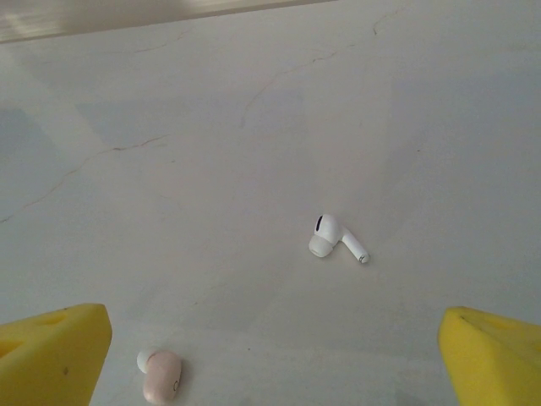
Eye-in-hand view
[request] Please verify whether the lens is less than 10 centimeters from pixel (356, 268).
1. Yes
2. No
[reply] 2. No
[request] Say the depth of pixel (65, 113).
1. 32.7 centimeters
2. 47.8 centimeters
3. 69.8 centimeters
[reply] 1. 32.7 centimeters
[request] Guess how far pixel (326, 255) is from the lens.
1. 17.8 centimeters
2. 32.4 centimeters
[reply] 1. 17.8 centimeters
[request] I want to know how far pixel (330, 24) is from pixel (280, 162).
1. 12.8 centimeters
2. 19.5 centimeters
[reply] 2. 19.5 centimeters
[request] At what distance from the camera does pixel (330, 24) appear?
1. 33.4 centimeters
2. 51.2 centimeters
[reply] 1. 33.4 centimeters
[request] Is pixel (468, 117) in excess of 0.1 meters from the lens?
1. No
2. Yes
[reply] 2. Yes
